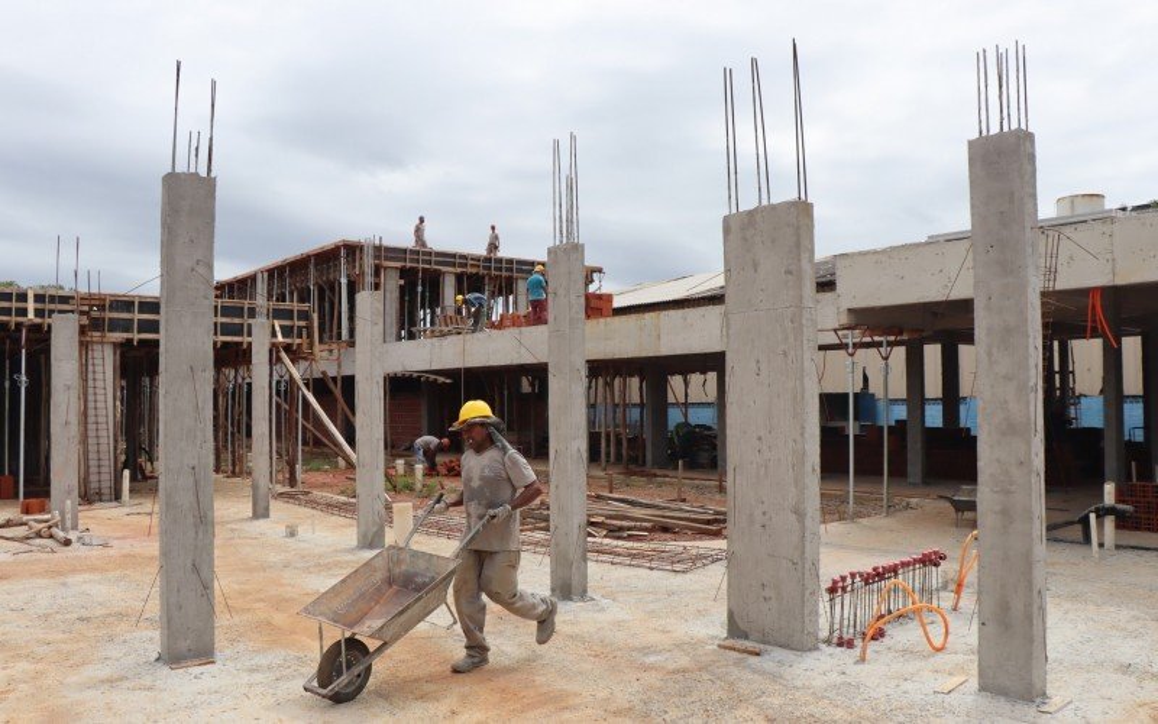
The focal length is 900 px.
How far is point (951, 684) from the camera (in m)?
5.98
